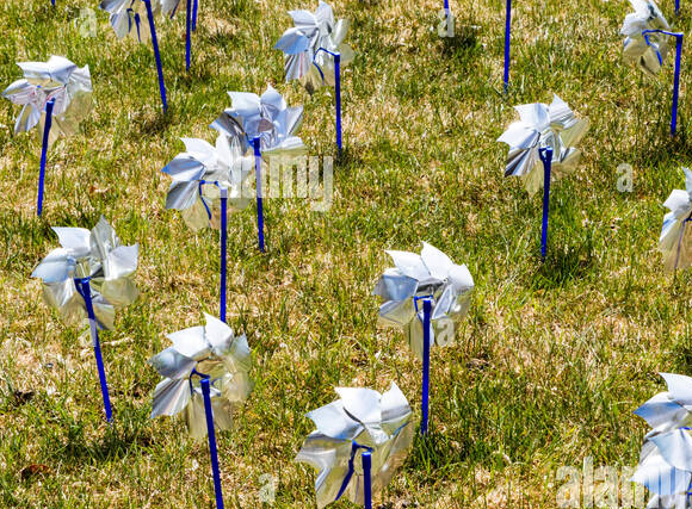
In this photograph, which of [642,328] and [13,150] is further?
[13,150]

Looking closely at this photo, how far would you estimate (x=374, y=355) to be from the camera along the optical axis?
443 cm

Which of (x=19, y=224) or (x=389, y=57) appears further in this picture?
(x=389, y=57)

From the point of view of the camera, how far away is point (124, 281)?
3920mm

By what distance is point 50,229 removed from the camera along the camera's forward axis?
5046mm

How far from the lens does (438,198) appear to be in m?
5.25

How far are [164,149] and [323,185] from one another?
2.58 ft

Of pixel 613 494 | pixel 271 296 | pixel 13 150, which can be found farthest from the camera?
pixel 13 150

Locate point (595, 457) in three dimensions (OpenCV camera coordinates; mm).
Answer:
(742, 604, 3986)

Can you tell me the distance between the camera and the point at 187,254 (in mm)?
4954

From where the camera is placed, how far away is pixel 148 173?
548 cm

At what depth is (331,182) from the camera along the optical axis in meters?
5.28

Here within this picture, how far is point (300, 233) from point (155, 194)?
69cm

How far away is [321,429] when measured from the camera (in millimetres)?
3167

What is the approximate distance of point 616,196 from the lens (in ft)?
17.3

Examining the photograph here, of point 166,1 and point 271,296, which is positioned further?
point 166,1

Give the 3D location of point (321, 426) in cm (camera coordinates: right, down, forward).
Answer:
(-6, 41, 315)

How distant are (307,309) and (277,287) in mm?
197

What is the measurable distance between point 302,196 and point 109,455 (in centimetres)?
163

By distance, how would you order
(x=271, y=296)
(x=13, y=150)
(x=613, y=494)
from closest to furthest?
1. (x=613, y=494)
2. (x=271, y=296)
3. (x=13, y=150)

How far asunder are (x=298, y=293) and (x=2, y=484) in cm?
132

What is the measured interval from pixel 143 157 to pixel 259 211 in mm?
868

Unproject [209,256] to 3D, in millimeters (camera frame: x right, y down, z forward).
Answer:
(-515, 9, 4936)
